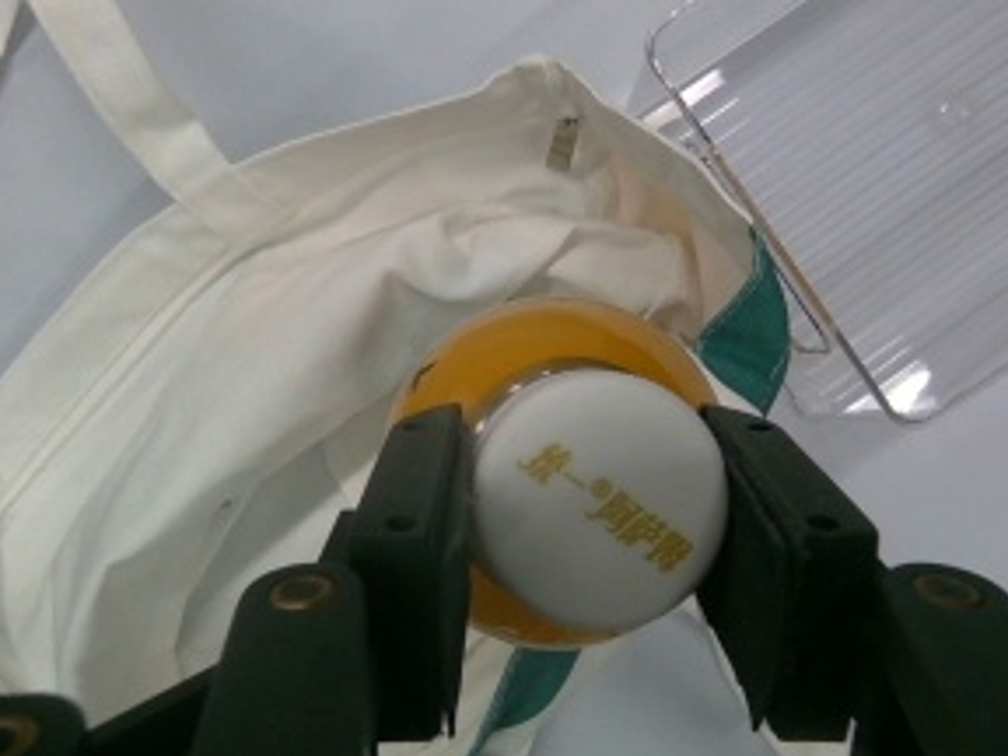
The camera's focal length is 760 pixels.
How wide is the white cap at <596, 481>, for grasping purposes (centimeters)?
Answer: 3 centimetres.
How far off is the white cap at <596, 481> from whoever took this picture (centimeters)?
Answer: 9 centimetres.
